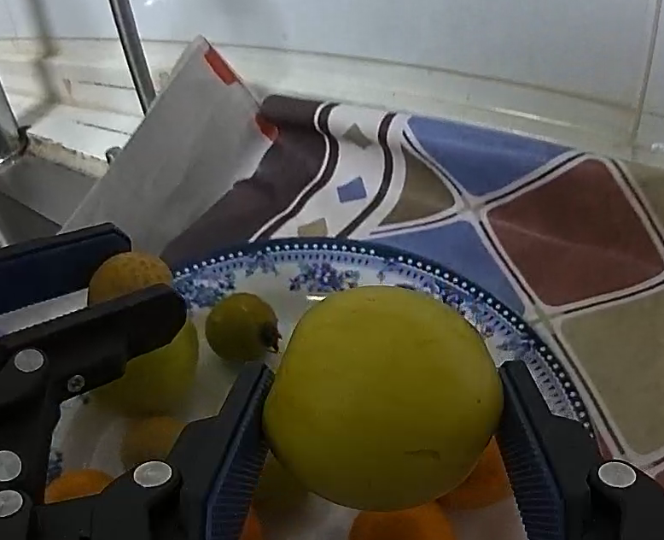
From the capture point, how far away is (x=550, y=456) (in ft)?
0.264

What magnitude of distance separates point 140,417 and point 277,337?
0.063 m

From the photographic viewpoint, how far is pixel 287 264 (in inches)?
9.27

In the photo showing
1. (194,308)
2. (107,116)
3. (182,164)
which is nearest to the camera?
(194,308)

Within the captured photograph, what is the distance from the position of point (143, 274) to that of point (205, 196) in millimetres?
144

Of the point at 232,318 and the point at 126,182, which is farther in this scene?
the point at 126,182

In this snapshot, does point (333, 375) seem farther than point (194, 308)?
No

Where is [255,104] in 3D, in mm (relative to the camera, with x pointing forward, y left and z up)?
(290, 45, 94)

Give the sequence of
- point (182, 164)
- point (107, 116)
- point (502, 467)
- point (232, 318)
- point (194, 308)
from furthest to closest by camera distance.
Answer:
1. point (107, 116)
2. point (182, 164)
3. point (194, 308)
4. point (232, 318)
5. point (502, 467)

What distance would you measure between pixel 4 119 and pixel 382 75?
1.169 ft

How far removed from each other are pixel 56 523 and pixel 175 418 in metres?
0.115

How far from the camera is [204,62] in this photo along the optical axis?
10.04 inches

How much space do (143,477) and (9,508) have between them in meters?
0.025

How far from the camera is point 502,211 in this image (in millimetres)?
246

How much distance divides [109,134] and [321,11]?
0.214 metres

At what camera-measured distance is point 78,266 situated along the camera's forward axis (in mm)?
148

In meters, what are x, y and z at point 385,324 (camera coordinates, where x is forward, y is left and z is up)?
(0.100, -0.010, -0.010)

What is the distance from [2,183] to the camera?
0.398 metres

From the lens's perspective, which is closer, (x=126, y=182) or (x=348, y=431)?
(x=348, y=431)

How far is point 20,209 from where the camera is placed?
363 mm

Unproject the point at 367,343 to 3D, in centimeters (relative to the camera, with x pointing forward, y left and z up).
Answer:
(9.7, -0.6, -1.4)

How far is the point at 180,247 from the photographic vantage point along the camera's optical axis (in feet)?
0.862

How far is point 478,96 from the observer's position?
249 mm
